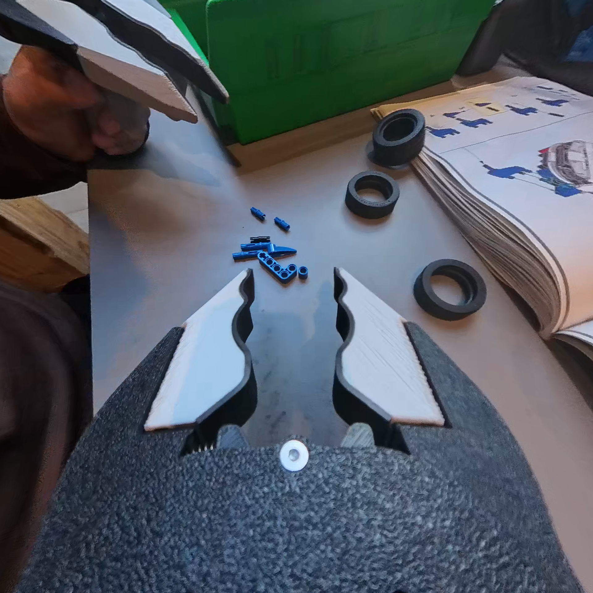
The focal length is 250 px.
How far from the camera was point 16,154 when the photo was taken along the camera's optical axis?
0.715ft

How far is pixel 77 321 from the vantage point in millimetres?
250

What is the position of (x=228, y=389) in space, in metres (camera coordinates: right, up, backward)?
(-0.019, -0.026, -0.069)

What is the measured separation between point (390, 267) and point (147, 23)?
0.745 ft

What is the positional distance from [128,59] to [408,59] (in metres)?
0.254

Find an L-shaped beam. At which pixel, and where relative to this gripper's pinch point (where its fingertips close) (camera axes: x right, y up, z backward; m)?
(277,268), offset (-0.014, 0.007, -0.036)

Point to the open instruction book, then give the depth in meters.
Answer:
(513,192), 0.180 meters

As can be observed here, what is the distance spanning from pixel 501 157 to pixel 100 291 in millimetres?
336

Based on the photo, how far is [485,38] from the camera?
0.865 ft

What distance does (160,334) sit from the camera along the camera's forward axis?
0.173 meters

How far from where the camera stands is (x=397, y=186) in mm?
207

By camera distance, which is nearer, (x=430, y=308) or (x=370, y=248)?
(x=430, y=308)

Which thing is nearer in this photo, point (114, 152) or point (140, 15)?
point (140, 15)

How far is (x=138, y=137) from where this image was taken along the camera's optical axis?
0.189 m

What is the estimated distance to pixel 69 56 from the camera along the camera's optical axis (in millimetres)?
138

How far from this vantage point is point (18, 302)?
21.2 cm

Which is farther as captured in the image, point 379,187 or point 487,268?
point 379,187

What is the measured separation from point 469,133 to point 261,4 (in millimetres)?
197

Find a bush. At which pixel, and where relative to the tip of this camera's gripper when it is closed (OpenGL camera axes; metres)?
[303,271], offset (0.006, 0.005, -0.036)

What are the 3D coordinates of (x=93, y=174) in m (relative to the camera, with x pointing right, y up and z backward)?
(-0.198, 0.119, -0.243)
